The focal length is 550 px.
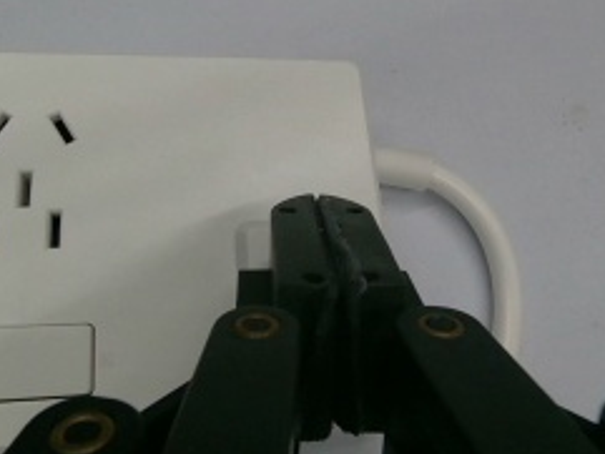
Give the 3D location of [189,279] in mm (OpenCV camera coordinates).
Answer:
(-23, 11, 110)

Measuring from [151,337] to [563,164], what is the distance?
0.425ft

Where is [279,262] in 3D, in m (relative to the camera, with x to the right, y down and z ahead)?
(-0.004, 0.005, 0.085)

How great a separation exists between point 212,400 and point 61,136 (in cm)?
8.0

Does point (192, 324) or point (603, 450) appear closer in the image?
point (603, 450)

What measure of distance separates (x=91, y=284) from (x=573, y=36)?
169 mm

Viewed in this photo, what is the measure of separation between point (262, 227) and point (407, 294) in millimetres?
42

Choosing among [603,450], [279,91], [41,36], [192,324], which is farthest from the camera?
[41,36]

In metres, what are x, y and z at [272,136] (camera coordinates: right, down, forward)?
(-0.007, -0.021, 0.124)

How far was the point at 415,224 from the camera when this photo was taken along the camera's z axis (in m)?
0.150

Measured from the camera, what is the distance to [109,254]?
0.357 ft

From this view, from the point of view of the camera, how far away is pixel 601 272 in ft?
0.509

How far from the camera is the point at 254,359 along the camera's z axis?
67 mm

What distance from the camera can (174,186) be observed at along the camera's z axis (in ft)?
0.381

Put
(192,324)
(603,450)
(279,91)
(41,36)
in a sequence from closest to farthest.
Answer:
(603,450) → (192,324) → (279,91) → (41,36)

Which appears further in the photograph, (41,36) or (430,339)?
(41,36)

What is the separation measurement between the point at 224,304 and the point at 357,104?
58mm

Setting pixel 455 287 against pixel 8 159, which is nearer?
pixel 8 159

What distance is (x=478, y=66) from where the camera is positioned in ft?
0.566

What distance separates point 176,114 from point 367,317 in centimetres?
6.9

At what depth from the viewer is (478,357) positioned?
69 mm

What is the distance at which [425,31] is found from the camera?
6.84 inches

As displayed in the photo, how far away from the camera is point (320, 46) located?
0.542 ft
